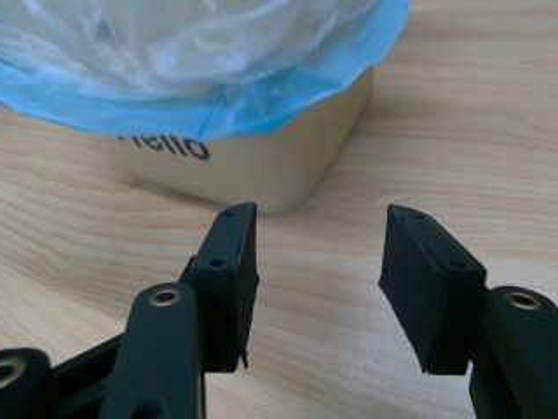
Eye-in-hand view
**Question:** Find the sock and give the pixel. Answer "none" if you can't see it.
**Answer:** none

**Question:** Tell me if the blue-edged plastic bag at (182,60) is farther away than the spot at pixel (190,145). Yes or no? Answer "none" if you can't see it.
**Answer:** no

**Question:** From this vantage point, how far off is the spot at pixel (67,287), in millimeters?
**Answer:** Somewhere near 208 mm.

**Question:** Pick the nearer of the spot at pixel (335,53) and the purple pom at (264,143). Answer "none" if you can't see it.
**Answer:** none

